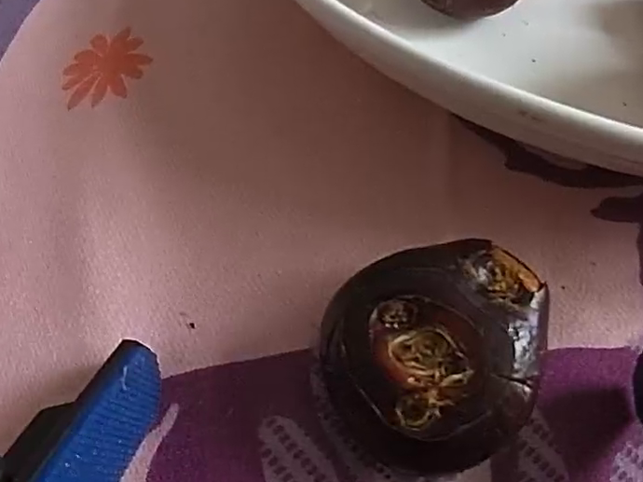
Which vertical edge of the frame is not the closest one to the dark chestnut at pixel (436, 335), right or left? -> left
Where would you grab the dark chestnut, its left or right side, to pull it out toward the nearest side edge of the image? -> right
